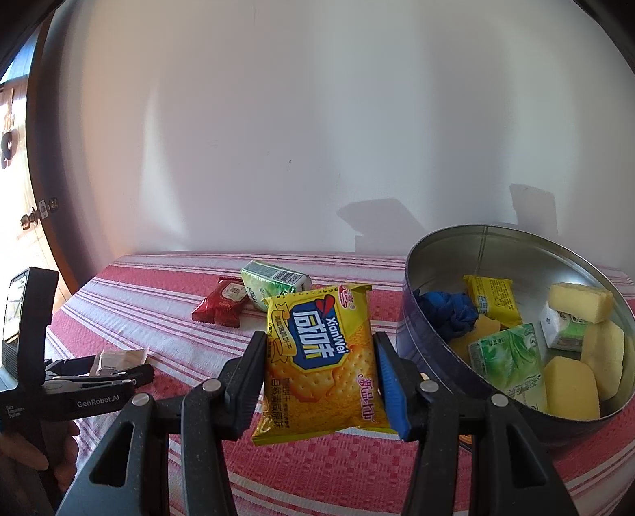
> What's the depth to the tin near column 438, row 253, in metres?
0.27 metres, roughly.
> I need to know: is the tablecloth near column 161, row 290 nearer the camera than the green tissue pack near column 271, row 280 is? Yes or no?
no
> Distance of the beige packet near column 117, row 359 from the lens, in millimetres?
It's roughly 170 millimetres from the lens.
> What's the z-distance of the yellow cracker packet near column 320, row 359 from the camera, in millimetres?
About 102 millimetres.
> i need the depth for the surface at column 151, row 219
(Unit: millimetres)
Roughly 441 millimetres.
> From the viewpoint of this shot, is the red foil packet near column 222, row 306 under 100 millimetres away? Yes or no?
no
